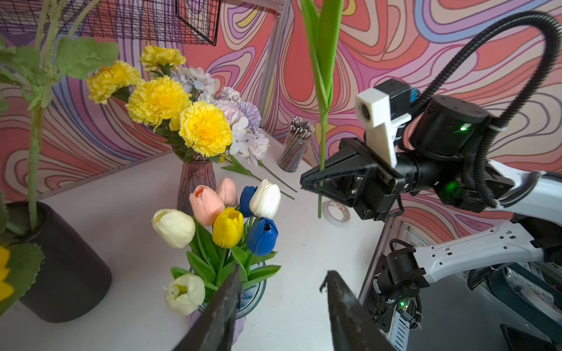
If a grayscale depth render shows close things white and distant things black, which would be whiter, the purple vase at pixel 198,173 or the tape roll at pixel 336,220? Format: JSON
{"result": "the purple vase"}

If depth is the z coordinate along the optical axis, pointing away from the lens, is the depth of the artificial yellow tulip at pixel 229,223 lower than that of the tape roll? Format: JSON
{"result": "yes"}

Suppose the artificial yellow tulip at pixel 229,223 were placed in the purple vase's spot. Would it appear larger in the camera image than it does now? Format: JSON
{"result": "no"}

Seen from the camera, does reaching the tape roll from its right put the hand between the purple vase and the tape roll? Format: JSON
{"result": "no"}

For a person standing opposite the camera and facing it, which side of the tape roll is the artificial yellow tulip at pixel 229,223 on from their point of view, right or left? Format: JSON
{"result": "right"}

